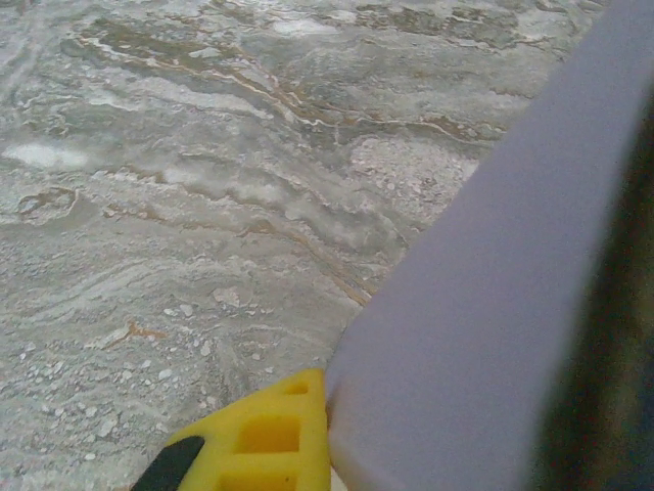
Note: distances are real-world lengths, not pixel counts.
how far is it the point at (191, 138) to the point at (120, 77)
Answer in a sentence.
I get 55 mm.

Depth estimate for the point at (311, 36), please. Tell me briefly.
Depth: 239 mm.

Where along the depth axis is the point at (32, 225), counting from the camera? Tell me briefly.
157 mm from the camera.

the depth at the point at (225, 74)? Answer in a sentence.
Its depth is about 214 mm.

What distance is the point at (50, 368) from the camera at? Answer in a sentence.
That's 135 mm.

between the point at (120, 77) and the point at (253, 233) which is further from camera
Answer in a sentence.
I think the point at (120, 77).

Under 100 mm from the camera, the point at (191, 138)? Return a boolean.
false

